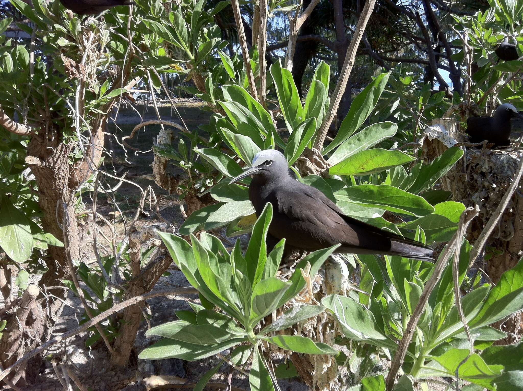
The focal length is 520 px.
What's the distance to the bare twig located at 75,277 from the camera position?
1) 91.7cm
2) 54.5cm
1
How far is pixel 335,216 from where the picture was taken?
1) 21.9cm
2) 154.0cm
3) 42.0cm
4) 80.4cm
4
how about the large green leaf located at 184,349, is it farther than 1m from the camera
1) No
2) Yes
1
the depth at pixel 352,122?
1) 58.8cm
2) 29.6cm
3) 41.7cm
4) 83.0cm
4
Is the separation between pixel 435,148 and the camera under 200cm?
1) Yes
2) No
1
